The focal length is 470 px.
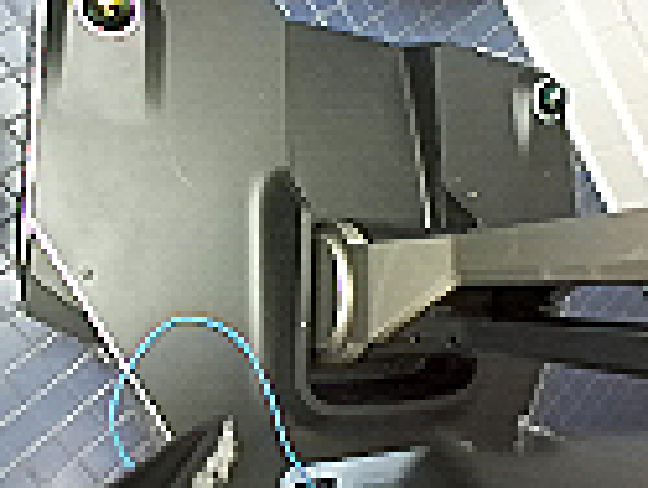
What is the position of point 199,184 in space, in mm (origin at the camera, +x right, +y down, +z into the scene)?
(-111, -53, 407)

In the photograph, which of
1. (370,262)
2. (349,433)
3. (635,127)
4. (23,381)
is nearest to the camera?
(370,262)

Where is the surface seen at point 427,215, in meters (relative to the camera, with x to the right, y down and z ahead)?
(0.120, -0.033, 0.555)

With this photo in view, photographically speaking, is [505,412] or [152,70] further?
[505,412]

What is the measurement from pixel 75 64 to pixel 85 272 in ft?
0.573

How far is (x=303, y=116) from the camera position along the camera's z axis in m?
0.510

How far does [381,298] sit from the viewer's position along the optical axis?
33.1 cm

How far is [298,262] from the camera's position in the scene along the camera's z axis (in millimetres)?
396

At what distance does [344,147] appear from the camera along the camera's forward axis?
1.726 ft

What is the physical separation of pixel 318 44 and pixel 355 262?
30.8cm

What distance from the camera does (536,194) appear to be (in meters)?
0.603

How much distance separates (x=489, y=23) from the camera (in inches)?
36.87

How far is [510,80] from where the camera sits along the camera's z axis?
2.001 feet

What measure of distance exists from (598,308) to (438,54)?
770mm

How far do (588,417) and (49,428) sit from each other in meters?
1.052

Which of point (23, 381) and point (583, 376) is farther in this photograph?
point (583, 376)

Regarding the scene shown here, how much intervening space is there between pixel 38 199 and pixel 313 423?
297mm

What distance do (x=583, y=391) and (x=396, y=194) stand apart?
778 millimetres

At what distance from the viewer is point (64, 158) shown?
35.9 cm

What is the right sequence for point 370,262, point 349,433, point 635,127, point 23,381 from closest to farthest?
point 370,262 → point 349,433 → point 23,381 → point 635,127

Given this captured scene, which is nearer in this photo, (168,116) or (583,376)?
(168,116)

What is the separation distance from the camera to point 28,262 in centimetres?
34.9

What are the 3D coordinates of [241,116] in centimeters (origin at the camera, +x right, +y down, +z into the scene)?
(-7.9, -12.0, 43.8)
